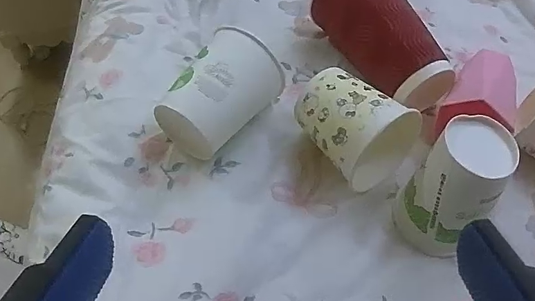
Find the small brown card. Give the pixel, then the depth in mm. not in view
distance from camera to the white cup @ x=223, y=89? around 285 millimetres
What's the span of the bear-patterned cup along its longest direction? around 91 millimetres
